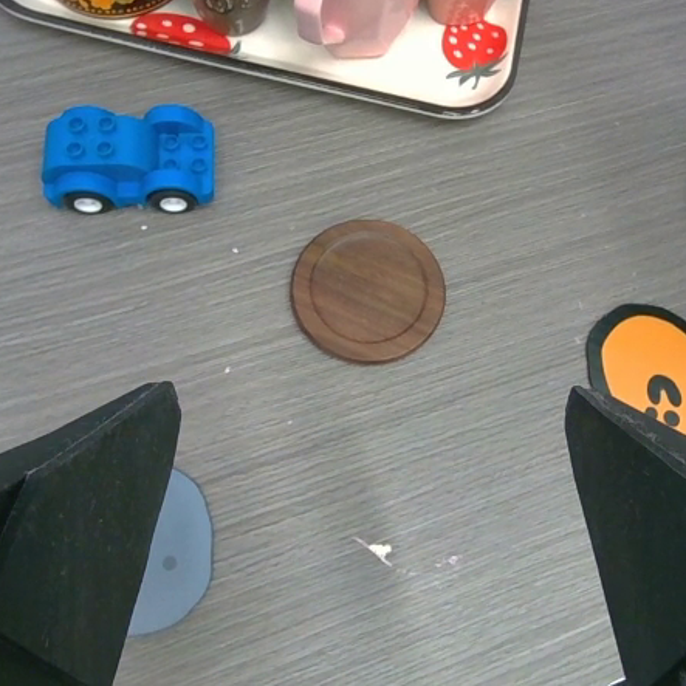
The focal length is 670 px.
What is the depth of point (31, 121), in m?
0.411
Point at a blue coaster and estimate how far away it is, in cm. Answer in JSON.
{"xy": [178, 569], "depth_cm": 33.3}
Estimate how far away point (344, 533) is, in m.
0.349
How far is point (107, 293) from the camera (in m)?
0.380
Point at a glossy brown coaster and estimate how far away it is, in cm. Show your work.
Position in the image: (366, 279)
Edges: (291, 291), (445, 291)
Size in the image = 445 − 291 = 154 px
Real size ≈ 8.9 cm
Distance = focal length × real size ÷ size in the image = 670 × 8.9 ÷ 154 = 38.7 cm
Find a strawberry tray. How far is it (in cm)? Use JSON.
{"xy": [425, 81], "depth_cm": 44.5}
